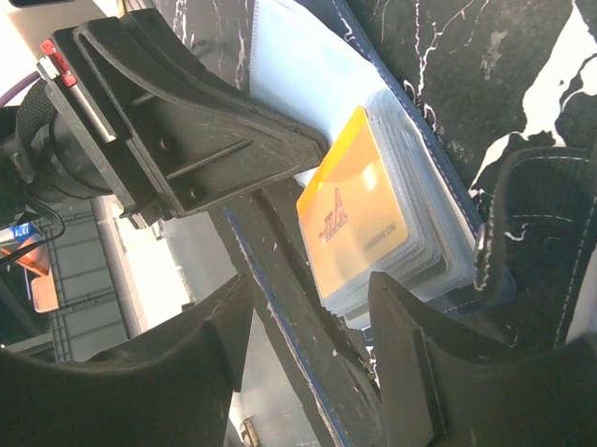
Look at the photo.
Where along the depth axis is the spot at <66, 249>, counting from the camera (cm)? Around 251.8 centimeters.
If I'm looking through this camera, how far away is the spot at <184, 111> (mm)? Around 201 millimeters.
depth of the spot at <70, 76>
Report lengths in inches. Around 7.4 inches.
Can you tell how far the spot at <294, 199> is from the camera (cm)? Around 26.0 centimeters.
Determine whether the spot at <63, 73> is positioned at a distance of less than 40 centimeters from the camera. Yes.
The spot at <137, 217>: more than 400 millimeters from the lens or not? No.
